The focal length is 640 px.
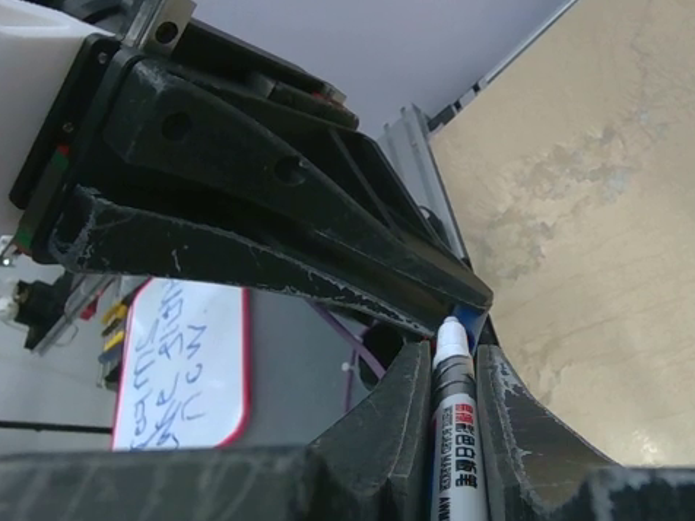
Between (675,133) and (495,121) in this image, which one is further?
(495,121)

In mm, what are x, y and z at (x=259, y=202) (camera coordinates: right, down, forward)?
(-23, -16, 181)

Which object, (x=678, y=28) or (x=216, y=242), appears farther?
(x=678, y=28)

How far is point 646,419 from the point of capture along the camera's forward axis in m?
0.381

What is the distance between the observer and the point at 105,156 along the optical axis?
16.8 cm

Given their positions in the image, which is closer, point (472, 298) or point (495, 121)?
point (472, 298)

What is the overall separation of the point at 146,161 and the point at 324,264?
0.193ft

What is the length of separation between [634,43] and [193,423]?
25.49 inches

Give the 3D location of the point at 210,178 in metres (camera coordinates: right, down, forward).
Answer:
(-0.034, -0.021, 0.172)

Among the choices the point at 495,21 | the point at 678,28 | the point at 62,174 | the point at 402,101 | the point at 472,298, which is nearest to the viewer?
the point at 62,174

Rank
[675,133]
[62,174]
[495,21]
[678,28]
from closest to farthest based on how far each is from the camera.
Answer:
[62,174], [675,133], [678,28], [495,21]

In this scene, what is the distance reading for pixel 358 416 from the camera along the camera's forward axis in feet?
0.321

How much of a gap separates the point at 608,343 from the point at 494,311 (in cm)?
11.8

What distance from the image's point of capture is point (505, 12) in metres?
0.689

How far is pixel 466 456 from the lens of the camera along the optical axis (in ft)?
0.323

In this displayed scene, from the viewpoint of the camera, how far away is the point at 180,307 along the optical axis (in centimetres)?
99.4

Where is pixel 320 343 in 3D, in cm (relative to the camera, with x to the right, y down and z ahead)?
(-2.5, 8.8, 68.9)

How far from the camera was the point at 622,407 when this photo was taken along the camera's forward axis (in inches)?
15.70

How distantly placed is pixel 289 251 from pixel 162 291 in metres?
0.921

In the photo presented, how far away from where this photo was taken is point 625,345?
1.359ft

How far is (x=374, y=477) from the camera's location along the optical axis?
0.238 ft

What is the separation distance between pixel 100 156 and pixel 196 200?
0.085 feet

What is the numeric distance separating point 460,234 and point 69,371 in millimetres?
2625
